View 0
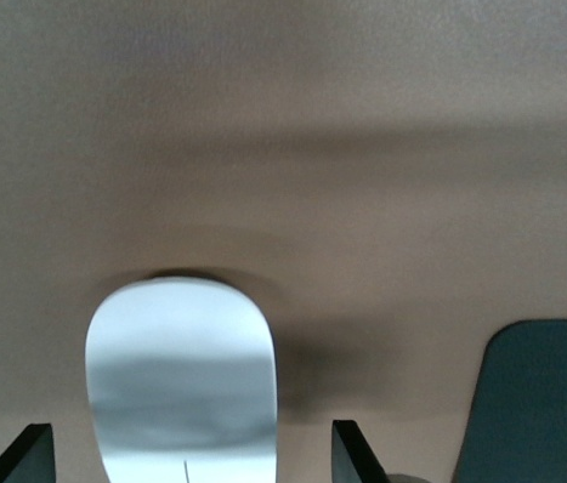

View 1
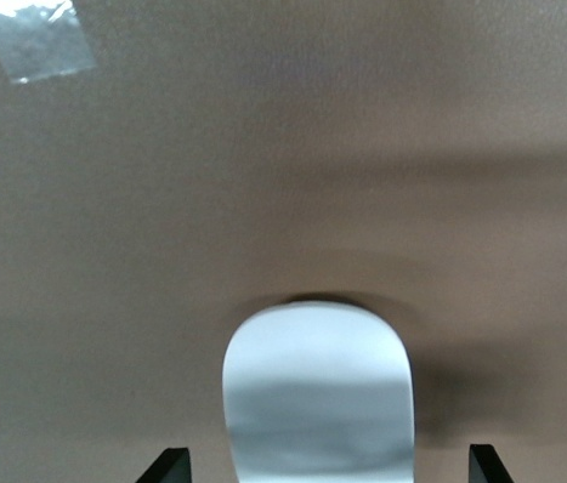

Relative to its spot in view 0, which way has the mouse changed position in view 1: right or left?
Right.
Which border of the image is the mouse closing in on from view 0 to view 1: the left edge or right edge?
Right edge.
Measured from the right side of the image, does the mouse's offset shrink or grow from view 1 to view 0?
Grow.
